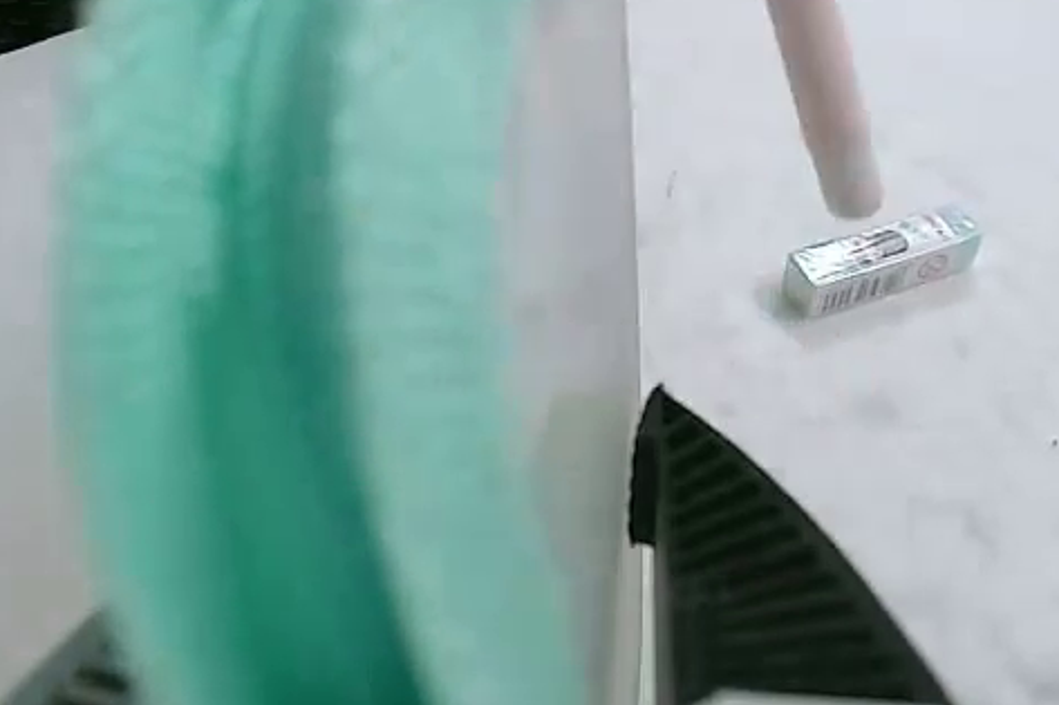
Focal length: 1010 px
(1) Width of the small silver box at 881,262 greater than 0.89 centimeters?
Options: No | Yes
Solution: Yes
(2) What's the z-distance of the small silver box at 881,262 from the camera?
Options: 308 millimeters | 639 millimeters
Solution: 308 millimeters
